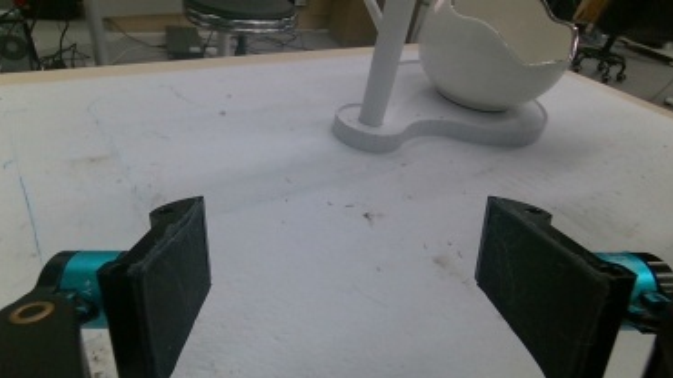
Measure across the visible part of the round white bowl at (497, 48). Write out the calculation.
Physical size: about 13.2 cm
Opposite edges: (421, 55), (572, 55)
Apparent size = 572 - 421 = 151 px
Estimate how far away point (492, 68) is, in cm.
32.5
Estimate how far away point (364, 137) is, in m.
0.305
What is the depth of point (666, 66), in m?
3.360
